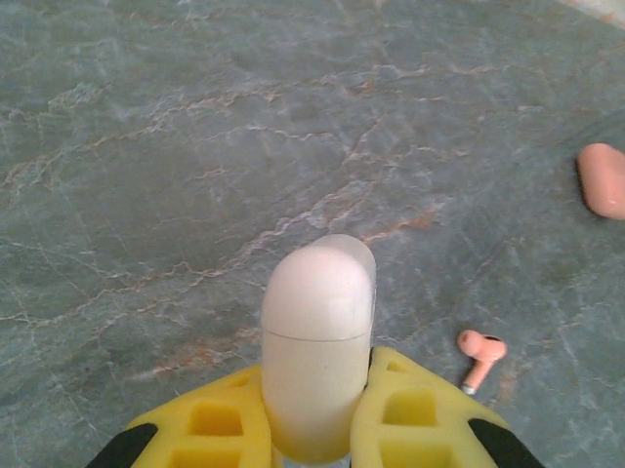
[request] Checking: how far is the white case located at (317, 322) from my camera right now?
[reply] 64 millimetres.
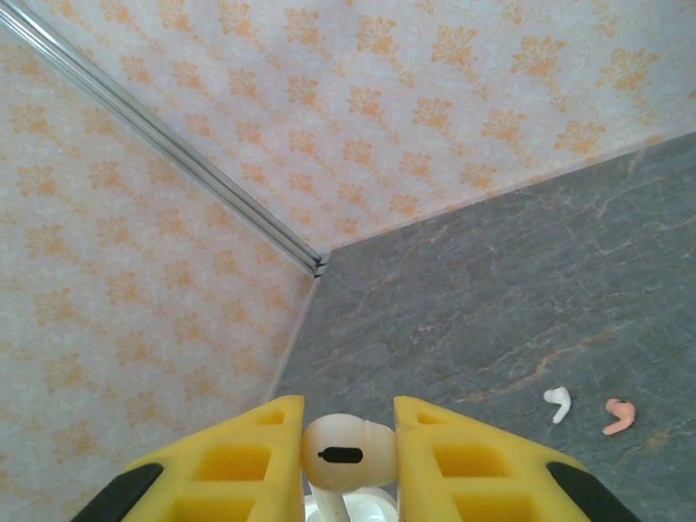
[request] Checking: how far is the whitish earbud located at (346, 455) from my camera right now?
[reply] 84 millimetres.
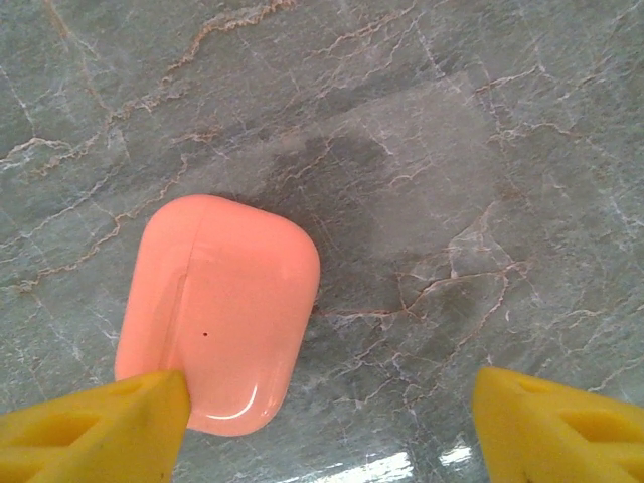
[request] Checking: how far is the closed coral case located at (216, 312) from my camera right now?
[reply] 92 millimetres.
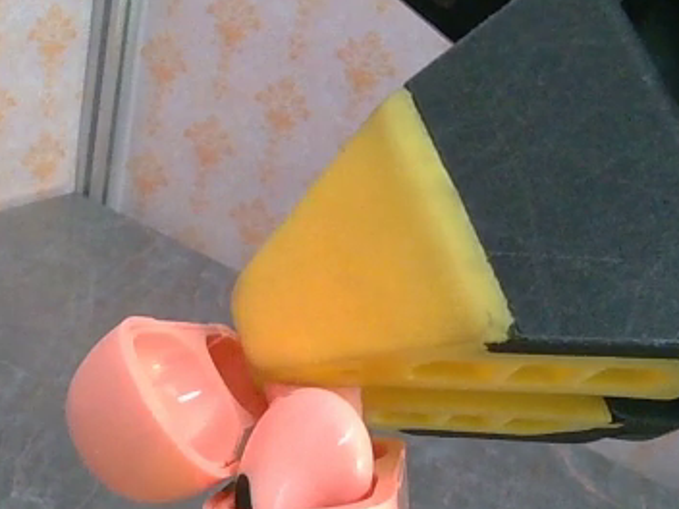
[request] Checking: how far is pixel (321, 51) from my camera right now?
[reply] 709 millimetres.
